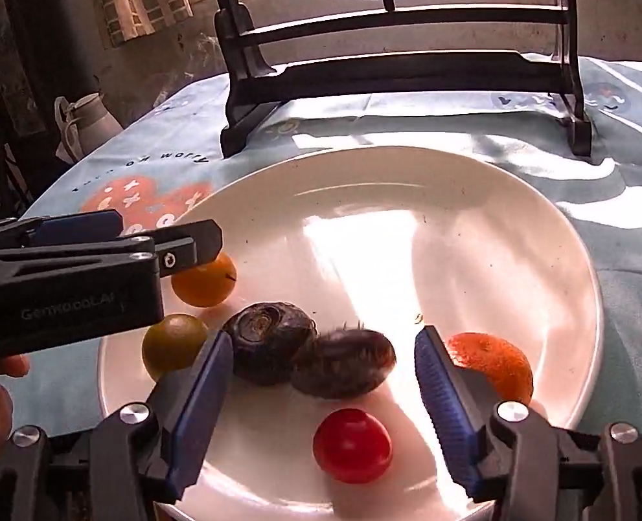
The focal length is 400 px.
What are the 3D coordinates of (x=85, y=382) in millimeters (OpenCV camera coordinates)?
(-148, 79, 212)

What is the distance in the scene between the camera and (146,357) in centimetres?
17.6

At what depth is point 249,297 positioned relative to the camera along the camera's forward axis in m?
0.233

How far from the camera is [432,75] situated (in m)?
0.344

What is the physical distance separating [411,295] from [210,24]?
111.4 centimetres

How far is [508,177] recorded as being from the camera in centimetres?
21.6

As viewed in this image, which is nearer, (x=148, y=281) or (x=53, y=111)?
(x=148, y=281)

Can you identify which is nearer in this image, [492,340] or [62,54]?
[492,340]

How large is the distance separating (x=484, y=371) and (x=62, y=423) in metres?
0.231

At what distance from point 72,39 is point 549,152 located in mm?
1643

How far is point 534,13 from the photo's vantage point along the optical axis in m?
0.263

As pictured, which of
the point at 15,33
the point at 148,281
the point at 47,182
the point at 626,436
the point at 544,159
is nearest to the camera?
the point at 626,436

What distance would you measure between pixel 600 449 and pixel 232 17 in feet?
1.456

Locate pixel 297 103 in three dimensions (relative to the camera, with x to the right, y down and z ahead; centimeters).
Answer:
(-2.9, -18.6, 45.0)

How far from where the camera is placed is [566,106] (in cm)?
29.2

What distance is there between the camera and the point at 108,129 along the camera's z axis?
86.5 centimetres

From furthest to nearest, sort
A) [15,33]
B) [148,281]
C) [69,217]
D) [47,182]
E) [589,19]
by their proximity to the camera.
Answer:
[47,182], [15,33], [589,19], [69,217], [148,281]

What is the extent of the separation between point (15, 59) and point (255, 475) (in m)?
1.694

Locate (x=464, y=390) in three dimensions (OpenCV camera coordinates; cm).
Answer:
(3.4, 3.1, 8.7)

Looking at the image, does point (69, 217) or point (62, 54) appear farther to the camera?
point (62, 54)

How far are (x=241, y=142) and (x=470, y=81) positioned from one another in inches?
9.52

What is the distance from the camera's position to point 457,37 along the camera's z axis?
807 millimetres

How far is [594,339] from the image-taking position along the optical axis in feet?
0.421
